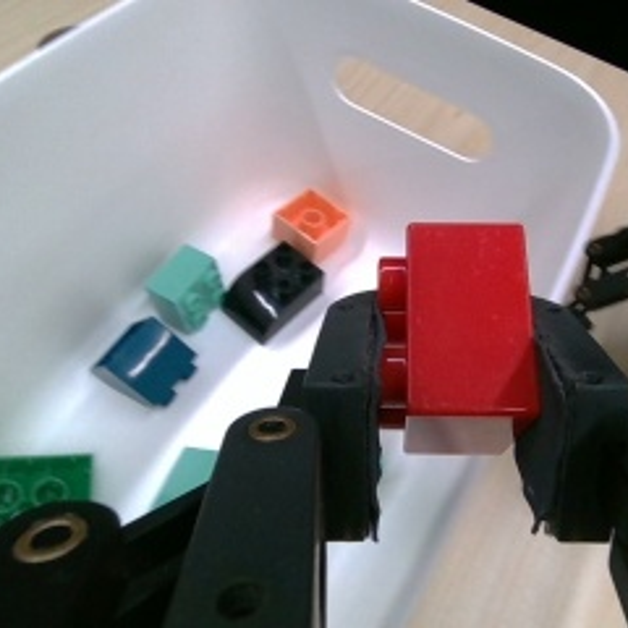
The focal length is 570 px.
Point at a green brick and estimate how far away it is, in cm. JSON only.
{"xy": [184, 286], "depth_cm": 27.4}
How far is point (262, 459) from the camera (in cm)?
6.0
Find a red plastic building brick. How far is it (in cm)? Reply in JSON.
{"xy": [310, 221], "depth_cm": 32.4}
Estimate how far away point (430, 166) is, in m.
0.284
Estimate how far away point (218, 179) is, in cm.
29.8
